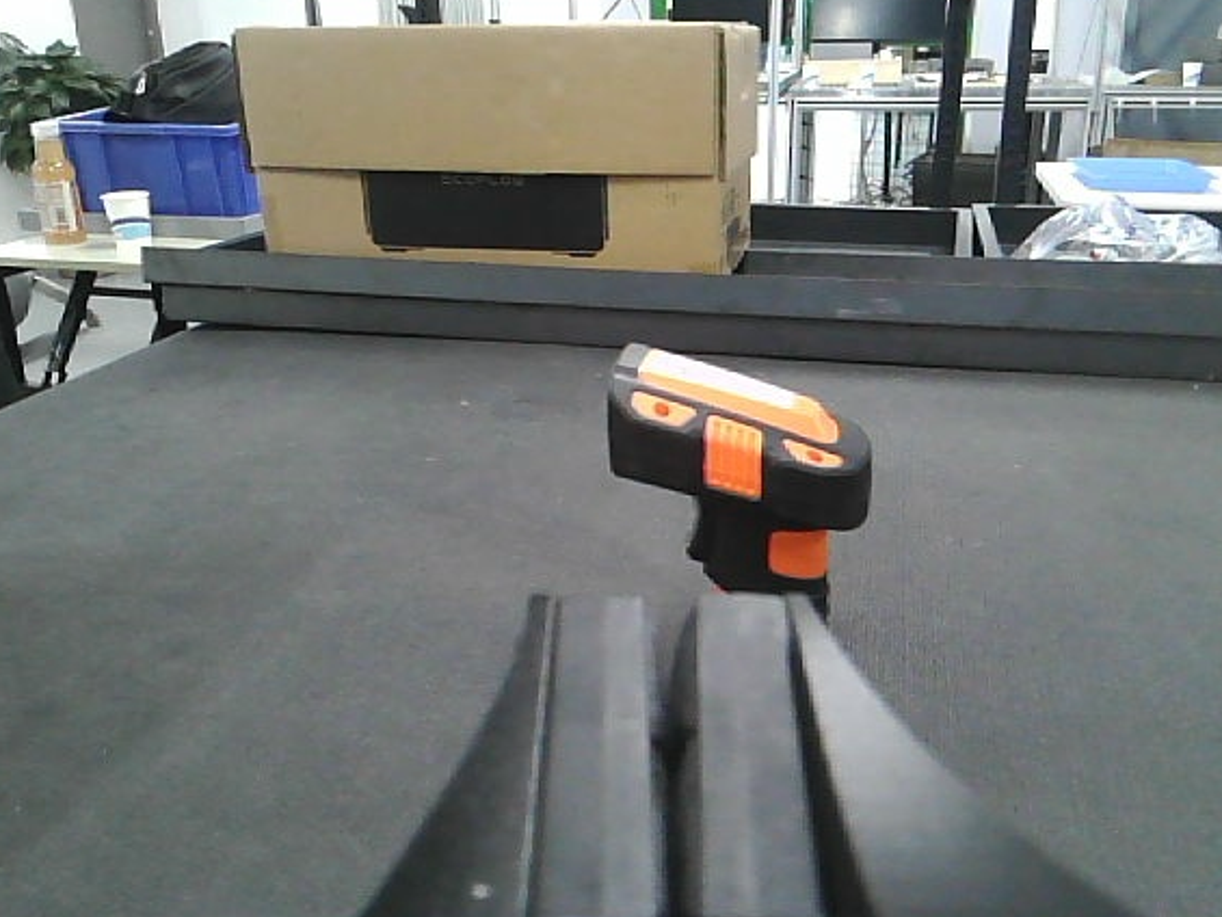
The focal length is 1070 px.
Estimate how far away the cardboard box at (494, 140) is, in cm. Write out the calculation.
Actual size ≈ 49.8 cm
Edge pixels: (248, 132), (754, 149)
Apparent size = √((754 - 248)² + (149 - 132)²) = 506 px
Depth = focal length × actual size / apparent size = 1070 × 49.8 / 506 = 105.3 cm
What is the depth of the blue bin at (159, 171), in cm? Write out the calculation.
Actual size ≈ 15.2 cm
Edge pixels: (157, 214), (162, 125)
Apparent size = √((162 - 157)² + (214 - 125)²) = 89 px
Depth = focal length × actual size / apparent size = 1070 × 15.2 / 89 = 182.7 cm
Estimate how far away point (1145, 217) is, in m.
1.676
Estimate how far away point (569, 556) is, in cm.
64.3
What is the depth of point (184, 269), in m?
1.108
